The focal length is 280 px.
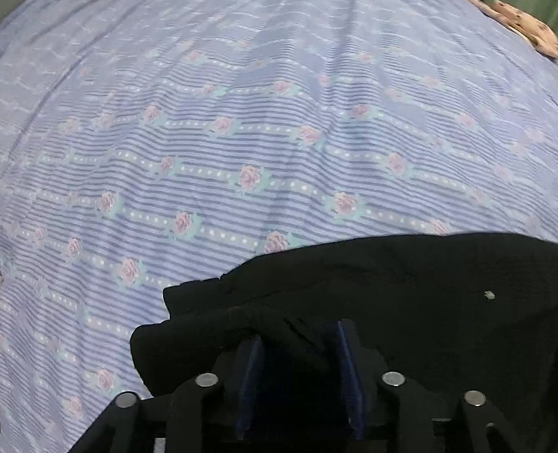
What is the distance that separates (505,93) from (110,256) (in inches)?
22.04

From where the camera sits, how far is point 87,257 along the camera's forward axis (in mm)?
215

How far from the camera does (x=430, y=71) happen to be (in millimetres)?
287

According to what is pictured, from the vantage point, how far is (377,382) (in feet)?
0.228

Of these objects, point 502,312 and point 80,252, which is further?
point 80,252

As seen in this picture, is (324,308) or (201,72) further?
(201,72)

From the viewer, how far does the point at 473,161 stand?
23.2 cm

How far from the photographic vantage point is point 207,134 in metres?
0.251

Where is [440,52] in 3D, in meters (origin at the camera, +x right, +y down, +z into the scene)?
(0.242, -0.285, 0.316)

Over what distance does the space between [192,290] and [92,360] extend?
0.413 feet

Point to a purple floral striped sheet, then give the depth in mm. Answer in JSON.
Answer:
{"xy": [258, 133], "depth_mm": 246}

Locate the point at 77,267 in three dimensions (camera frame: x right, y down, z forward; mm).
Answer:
(-195, 32, 213)

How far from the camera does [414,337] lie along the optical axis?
154 millimetres

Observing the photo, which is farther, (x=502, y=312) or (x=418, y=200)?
(x=418, y=200)

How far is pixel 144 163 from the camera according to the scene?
0.243 metres

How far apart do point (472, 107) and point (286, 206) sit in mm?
278

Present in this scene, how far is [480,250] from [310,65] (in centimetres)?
26.4

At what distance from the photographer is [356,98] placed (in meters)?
0.262
